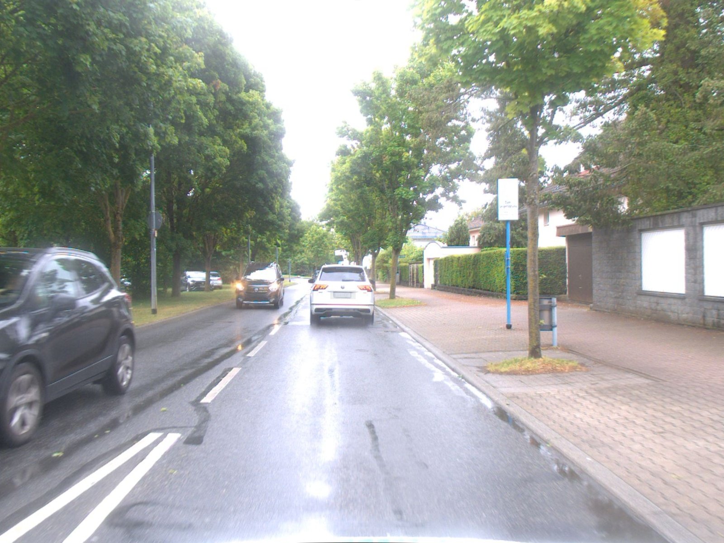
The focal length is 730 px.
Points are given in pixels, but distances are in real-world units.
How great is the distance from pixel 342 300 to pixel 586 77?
33.5 feet

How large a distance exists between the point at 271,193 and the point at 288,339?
21.8m

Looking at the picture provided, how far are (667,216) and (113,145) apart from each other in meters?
15.2

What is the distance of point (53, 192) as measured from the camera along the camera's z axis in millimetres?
22286

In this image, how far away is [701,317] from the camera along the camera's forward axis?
15.1 meters

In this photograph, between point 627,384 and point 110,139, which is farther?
point 110,139

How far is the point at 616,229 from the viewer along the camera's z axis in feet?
64.0

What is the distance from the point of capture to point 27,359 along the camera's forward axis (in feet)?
20.6

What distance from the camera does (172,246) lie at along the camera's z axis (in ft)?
109

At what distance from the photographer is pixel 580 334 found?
14.8 metres

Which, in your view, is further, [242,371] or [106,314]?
[242,371]

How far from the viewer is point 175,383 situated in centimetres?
948

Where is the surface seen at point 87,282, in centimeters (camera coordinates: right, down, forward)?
(-311, 12, 826)

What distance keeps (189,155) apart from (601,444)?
26955mm

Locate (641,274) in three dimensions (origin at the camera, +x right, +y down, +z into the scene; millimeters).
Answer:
(6878, 63, 18050)

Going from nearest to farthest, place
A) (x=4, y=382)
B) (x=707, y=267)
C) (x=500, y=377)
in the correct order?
(x=4, y=382) → (x=500, y=377) → (x=707, y=267)

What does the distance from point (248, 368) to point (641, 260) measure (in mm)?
11296

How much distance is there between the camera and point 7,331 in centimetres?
619

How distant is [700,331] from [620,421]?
796 cm

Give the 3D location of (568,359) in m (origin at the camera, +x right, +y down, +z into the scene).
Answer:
(3.14, 1.28, 11.13)

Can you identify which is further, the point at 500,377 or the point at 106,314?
the point at 500,377

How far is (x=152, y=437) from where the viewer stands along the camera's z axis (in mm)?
6399

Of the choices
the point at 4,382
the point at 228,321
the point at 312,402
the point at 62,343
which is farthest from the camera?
the point at 228,321
